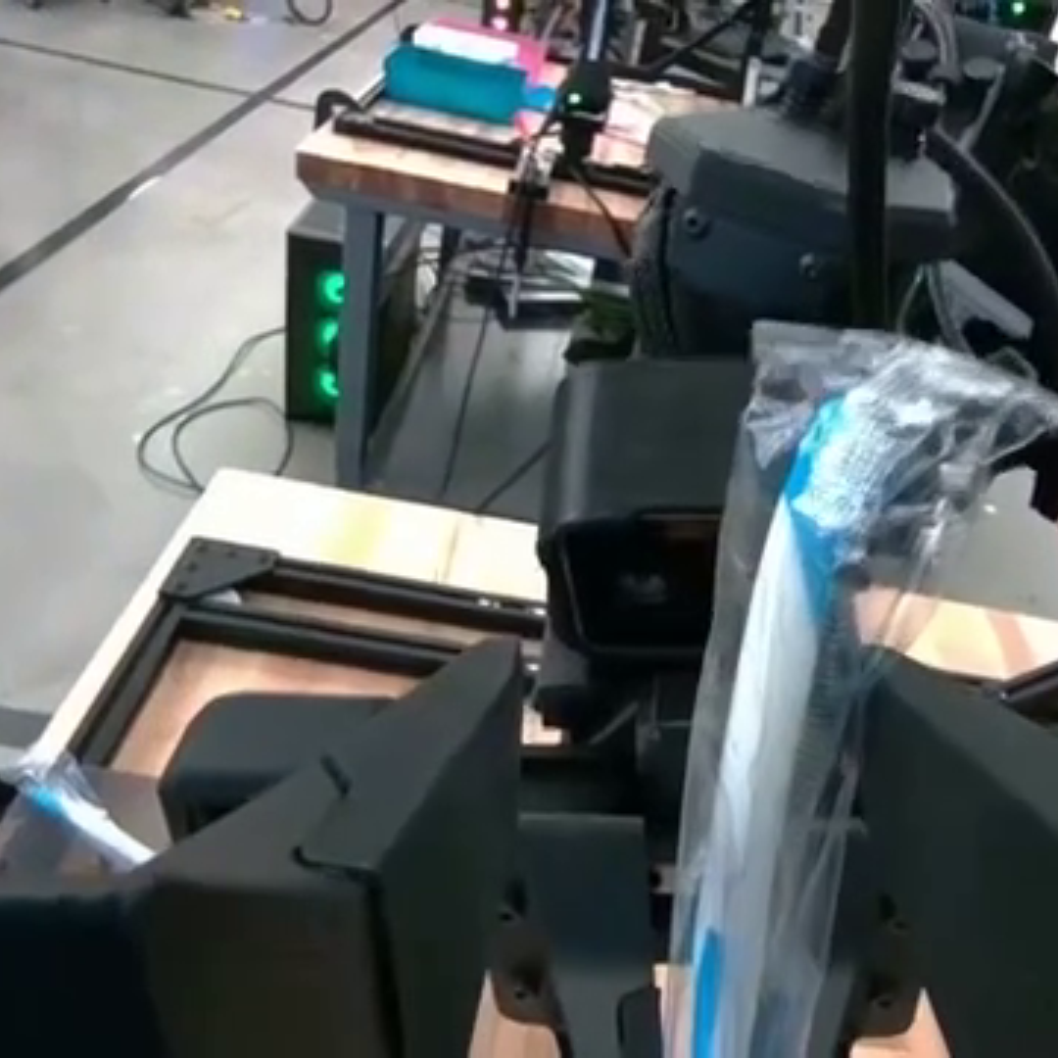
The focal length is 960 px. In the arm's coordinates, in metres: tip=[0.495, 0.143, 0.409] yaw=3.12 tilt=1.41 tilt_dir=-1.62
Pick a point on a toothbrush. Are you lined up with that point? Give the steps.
Toothbrush: at (794, 589)
Where the gripper would land if lowered vertically: (696, 702)
Offset right in the picture ≈ 0.006 m
Offset up in the picture ≈ -0.006 m (measured parallel to the ground, though from here the point appears above the landing spot)
Picture right, in the arm's axes = (cos(yaw), sin(yaw)) = (cos(3.12), sin(3.12)) = (-1.000, 0.022)
Picture up, in the arm's axes = (-sin(yaw), cos(yaw)) = (-0.022, -1.000)
Move = offset right × picture right + offset up × picture up = 0.006 × (-1.000, 0.022) + (-0.006) × (-0.022, -1.000) = (-0.006, 0.006) m
Goal = tip + move = (0.495, 0.143) + (-0.006, 0.006) = (0.489, 0.149) m
Length of the move = √((-0.006)² + 0.006²) = 0.008 m
Lined up (within 0.02 m)? 0.008 < 0.02, so yes
